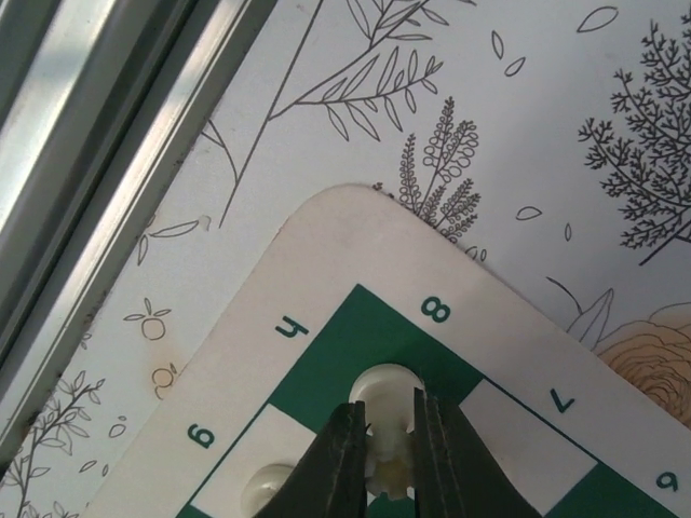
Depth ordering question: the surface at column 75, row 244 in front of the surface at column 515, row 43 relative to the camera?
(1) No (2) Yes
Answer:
1
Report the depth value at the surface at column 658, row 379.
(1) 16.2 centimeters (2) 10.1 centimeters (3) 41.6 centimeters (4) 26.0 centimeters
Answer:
2
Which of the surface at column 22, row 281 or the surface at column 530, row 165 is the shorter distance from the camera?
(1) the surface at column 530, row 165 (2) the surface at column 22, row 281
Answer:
1
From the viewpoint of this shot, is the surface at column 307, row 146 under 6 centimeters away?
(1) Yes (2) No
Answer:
2
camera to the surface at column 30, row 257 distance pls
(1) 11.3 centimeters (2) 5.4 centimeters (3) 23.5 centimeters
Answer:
1
